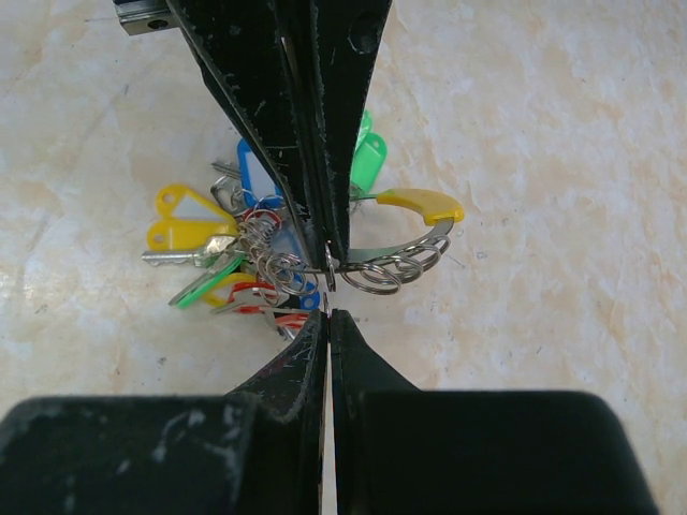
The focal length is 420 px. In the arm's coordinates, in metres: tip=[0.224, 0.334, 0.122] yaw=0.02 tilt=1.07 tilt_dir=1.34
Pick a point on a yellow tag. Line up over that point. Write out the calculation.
Yellow tag: at (167, 235)
Where the gripper would land: (258, 319)
Gap right in the image ≈ -0.052 m
Gap up in the image ≈ 0.045 m
Image right, in the arm's axes = (cos(yaw), sin(yaw)) = (cos(0.02), sin(0.02)) = (1.000, 0.020)
Image up, in the arm's axes = (-sin(yaw), cos(yaw)) = (-0.020, 1.000)
Move = gap right · image right + gap up · image up = -0.052 · (1.000, 0.020) + 0.045 · (-0.020, 1.000) = (-0.053, 0.044) m
Target = tip + move = (0.224, 0.334) + (-0.053, 0.044) = (0.171, 0.378) m
Length of the move = √((-0.053)² + 0.044²) = 0.069 m
Lined up to begin with (within 0.02 m)? 0.069 ≥ 0.02, so no
